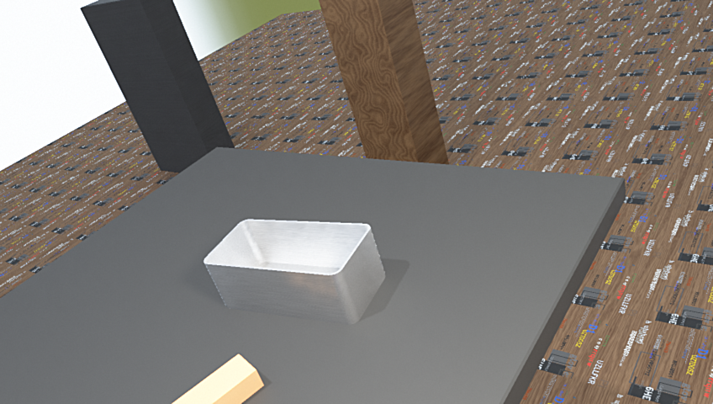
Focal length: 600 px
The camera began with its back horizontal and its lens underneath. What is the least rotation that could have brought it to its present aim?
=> 61°
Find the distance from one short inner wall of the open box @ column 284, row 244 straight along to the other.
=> 17 centimeters
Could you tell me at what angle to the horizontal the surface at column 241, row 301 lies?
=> 90°
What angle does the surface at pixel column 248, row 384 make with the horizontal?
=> 90°
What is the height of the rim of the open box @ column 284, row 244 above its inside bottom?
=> 6 centimeters
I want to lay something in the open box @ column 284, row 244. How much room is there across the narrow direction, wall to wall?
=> 8 centimeters
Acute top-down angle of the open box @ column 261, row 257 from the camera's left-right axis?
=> 26°
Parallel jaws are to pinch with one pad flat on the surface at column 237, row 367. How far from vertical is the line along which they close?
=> 0°
